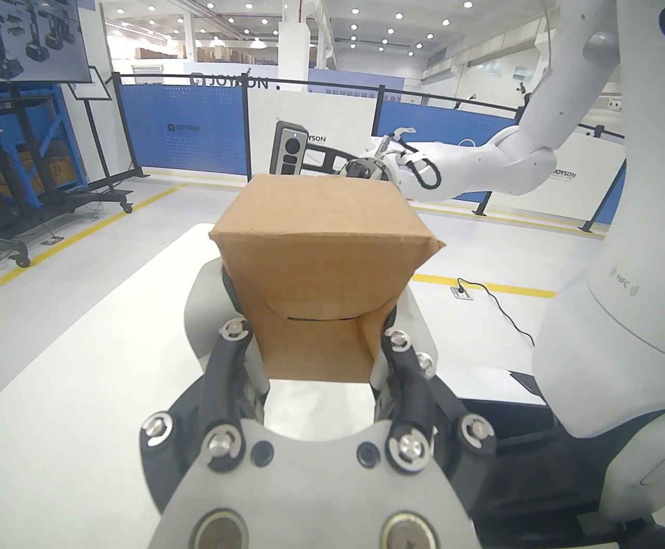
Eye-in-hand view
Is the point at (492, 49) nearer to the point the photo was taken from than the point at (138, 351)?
Nope
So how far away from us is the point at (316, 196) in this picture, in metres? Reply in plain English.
That's 0.10 m.
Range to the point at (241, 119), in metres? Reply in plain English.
Around 2.72 m.
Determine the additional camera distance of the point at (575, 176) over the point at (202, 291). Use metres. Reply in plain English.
It's 2.61 m farther away.
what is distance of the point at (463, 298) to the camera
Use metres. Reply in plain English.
Maybe 1.60 m.
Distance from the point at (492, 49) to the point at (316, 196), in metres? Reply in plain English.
Just about 6.47 m.
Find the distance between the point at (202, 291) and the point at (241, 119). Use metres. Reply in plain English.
My estimate is 3.29 m.
